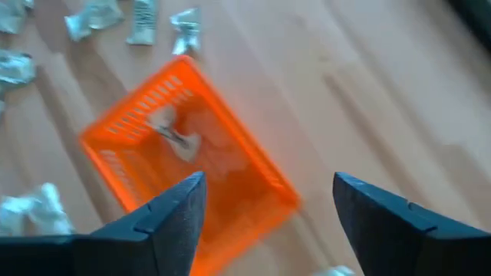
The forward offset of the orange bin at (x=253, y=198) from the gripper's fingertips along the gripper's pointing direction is 107 millimetres.
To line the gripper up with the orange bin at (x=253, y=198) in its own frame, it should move 7 millimetres left and 81 millimetres down.
